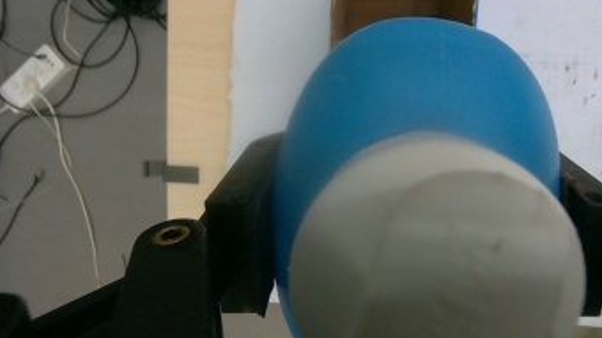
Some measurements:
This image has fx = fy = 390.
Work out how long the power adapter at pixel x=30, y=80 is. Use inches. 8.0
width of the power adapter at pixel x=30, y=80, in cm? 10.0
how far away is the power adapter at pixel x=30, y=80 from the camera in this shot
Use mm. 1118
